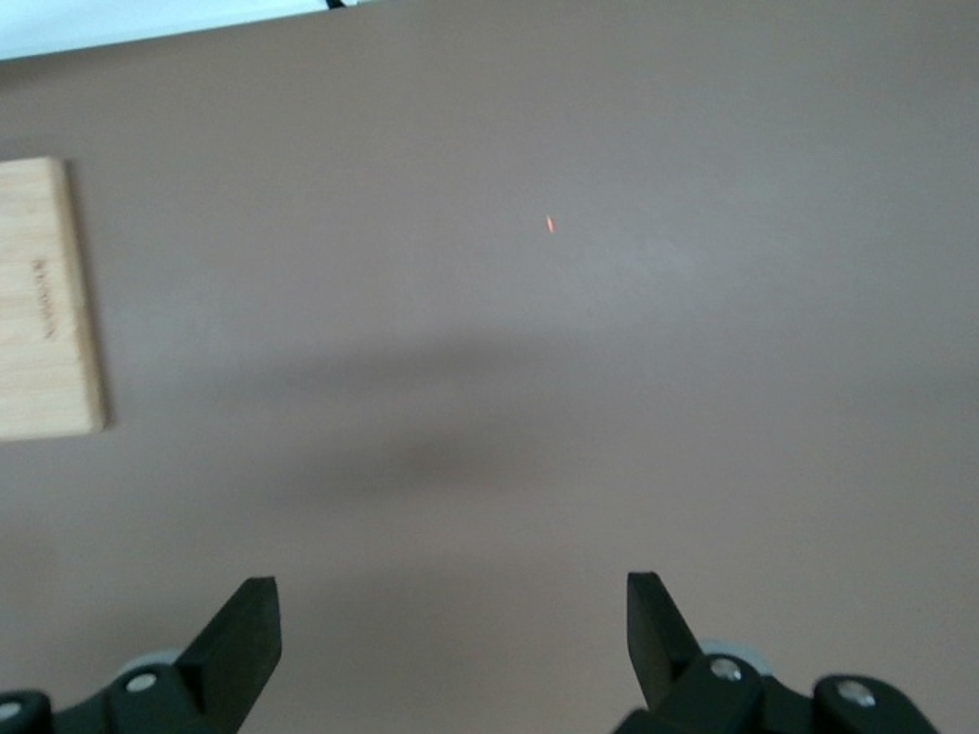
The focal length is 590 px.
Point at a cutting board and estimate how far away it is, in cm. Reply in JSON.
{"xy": [48, 300], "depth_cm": 51.3}
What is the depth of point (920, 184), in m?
0.456
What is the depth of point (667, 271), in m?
0.480
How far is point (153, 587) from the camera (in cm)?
55.3
